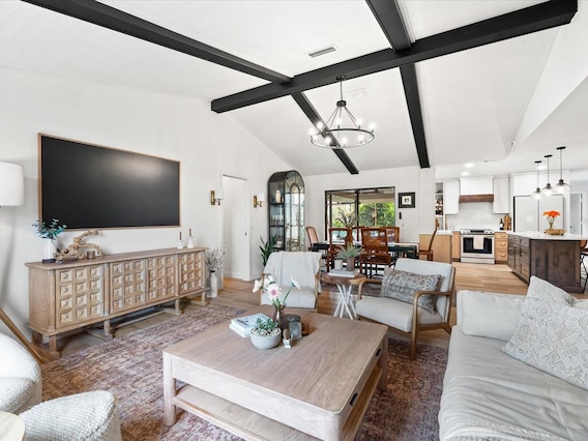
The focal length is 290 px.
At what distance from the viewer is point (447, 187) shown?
8.78m

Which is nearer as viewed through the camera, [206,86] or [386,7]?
[386,7]

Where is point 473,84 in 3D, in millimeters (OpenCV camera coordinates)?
(2376, -1805, 3912)

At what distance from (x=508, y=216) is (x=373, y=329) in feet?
27.1

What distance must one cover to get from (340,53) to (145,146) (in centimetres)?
277

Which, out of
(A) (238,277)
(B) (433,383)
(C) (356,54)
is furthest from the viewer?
(A) (238,277)

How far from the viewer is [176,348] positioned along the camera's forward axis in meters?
1.78

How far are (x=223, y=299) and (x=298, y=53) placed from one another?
3520 mm

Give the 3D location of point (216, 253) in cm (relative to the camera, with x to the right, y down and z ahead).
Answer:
(-133, 56, 492)

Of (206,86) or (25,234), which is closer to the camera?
(25,234)

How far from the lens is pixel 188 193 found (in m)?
4.51

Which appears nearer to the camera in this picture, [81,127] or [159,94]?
[81,127]

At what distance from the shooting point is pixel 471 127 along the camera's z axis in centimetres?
493

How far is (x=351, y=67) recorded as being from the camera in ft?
12.0

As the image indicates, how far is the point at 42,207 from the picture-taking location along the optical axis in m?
2.86

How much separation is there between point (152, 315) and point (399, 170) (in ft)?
19.8

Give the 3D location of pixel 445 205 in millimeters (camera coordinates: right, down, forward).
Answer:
(4515, -445, 8781)

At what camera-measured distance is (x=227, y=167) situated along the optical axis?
17.2ft

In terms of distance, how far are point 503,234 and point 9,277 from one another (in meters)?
9.60

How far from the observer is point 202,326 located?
3.30m

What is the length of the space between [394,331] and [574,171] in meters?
7.88

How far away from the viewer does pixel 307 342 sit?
6.26 ft

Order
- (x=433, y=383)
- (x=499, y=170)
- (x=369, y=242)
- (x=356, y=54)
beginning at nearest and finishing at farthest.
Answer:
1. (x=433, y=383)
2. (x=356, y=54)
3. (x=369, y=242)
4. (x=499, y=170)
